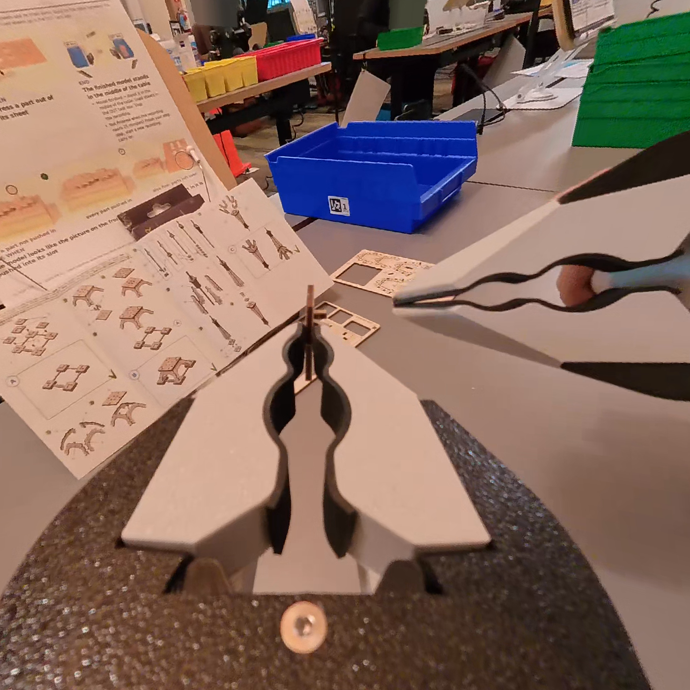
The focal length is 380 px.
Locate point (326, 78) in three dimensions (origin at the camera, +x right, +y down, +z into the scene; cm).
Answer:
(-28.5, -331.7, 496.9)

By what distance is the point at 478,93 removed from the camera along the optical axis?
3.901 meters

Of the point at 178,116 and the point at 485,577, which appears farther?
the point at 178,116

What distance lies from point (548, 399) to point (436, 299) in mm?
231

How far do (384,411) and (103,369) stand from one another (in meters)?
0.349

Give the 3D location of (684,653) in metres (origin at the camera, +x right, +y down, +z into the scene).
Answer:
(0.176, 0.163, 0.208)

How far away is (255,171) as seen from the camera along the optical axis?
3.416 meters

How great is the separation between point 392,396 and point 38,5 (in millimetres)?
553

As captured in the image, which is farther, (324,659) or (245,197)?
(245,197)

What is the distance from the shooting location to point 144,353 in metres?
0.362

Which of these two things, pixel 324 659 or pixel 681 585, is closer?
pixel 324 659

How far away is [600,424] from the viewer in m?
0.321

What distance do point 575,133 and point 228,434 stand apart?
3.197 ft

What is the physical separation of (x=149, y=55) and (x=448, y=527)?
58.0 centimetres

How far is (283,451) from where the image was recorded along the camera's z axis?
7.9 cm

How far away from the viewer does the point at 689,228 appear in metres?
0.141

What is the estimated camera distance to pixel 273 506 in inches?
2.65

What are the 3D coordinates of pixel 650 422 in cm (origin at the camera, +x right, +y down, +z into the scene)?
(23.5, 6.3, 31.9)

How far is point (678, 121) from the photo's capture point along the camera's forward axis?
0.739m

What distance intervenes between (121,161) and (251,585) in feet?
1.468

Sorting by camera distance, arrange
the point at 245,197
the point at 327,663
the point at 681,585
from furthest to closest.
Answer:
the point at 245,197
the point at 681,585
the point at 327,663

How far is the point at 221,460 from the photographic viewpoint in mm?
75

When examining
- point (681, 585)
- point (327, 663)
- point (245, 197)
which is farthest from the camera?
point (245, 197)
